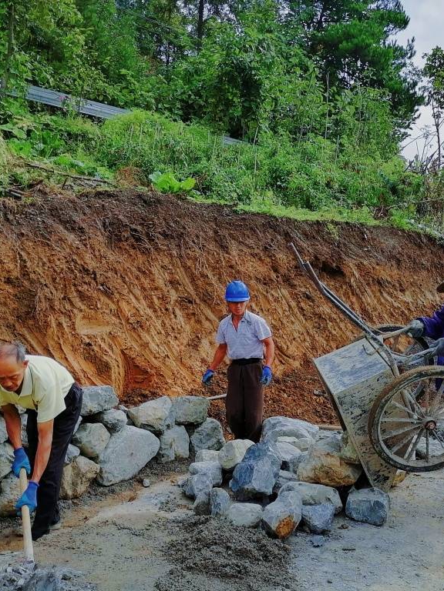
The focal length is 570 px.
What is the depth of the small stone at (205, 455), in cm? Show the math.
Endpoints: (194, 455), (218, 455)
Actual size ≈ 22.9 cm
Size in the image = 218 − 194 = 24 px
Distance from the camera = focal length × actual size ÷ size in the image = 570 × 22.9 ÷ 24 = 543.9 cm
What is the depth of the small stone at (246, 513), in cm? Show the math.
Endpoints: (225, 514), (262, 514)
Actual size ≈ 26.4 cm
Size in the image = 262 − 225 = 37 px
Distance from the camera = focal length × actual size ÷ size in the image = 570 × 26.4 ÷ 37 = 406.7 cm
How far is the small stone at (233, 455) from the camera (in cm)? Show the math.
Endpoints: (246, 439), (223, 470)
Actual size ≈ 33.2 cm
Size in the image = √((246 − 223)² + (470 − 439)²) = 39 px
Distance from the camera = focal length × actual size ÷ size in the image = 570 × 33.2 ÷ 39 = 485.2 cm
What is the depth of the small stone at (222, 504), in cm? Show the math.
Endpoints: (220, 488), (220, 516)
Actual size ≈ 21.6 cm
Size in the image = 516 − 488 = 28 px
Distance from the camera = focal length × actual size ÷ size in the image = 570 × 21.6 ÷ 28 = 439.7 cm
